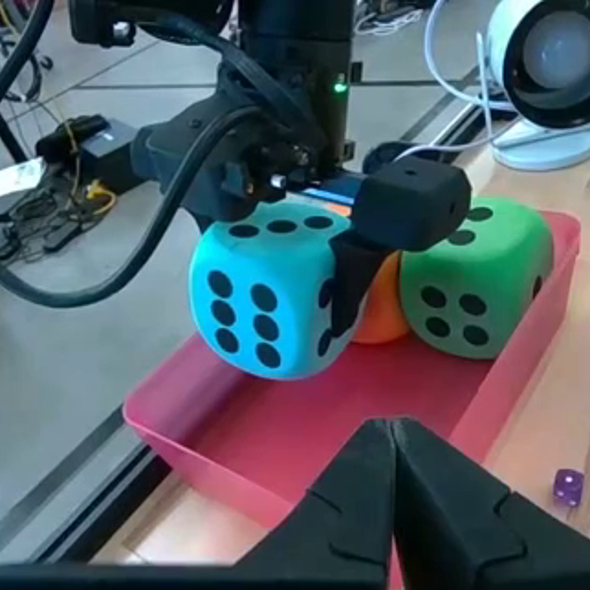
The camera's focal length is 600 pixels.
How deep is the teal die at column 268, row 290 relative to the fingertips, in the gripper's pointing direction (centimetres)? roughly 20.2cm
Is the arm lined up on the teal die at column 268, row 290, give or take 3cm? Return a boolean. false
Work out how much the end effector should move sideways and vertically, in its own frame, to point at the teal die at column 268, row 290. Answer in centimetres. 4.6cm to the left and 2.8cm down
